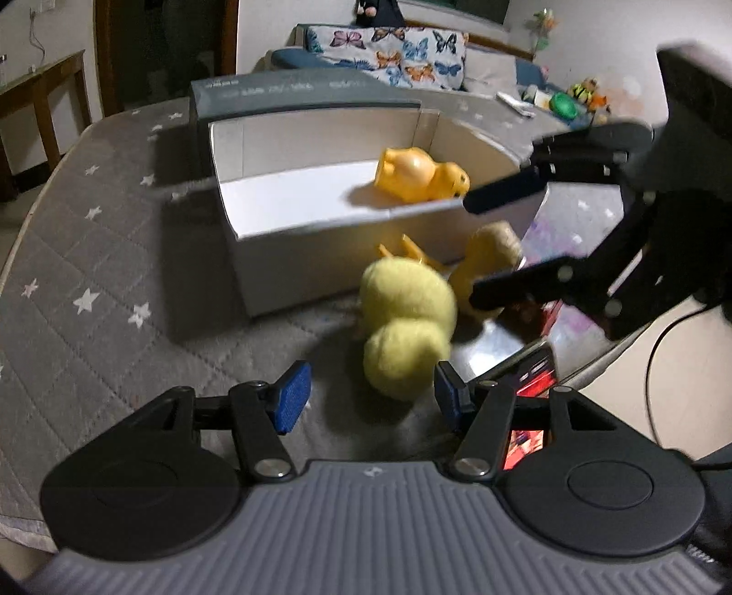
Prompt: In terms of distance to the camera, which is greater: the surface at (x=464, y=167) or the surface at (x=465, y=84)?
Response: the surface at (x=465, y=84)

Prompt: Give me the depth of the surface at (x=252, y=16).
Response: around 150.0 cm

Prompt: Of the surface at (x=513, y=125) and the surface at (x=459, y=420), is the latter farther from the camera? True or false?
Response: false

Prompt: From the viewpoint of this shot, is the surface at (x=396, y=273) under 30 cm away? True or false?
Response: true

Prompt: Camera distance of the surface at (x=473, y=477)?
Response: around 5.6 cm

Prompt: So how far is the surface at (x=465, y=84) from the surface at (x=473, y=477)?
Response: around 275.6 cm

